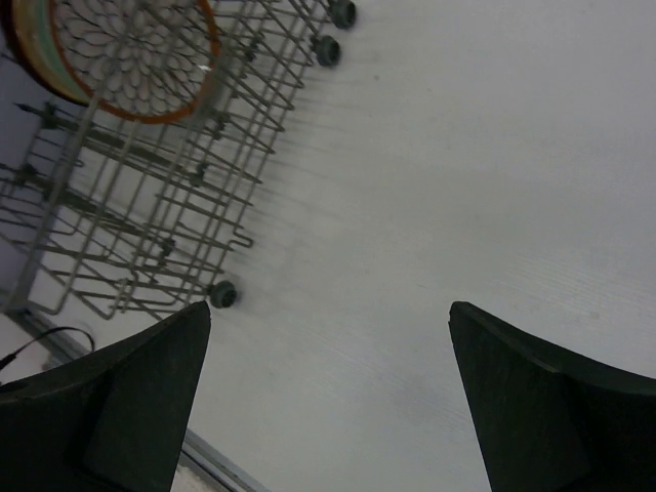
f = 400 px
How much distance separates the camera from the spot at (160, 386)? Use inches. 4.2 inches.
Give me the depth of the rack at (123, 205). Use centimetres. 63.9 centimetres.
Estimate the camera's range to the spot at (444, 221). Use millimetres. 402 millimetres.
